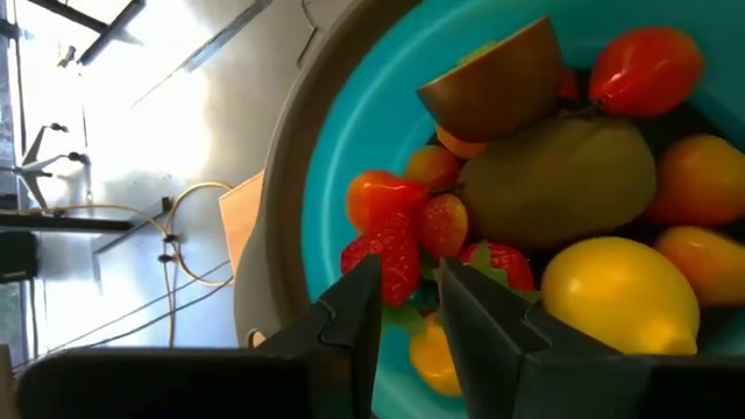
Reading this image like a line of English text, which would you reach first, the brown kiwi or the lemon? The brown kiwi
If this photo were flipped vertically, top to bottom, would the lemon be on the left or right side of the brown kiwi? Right
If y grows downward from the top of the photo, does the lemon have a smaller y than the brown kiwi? No
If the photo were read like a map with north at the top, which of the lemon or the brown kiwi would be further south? The lemon
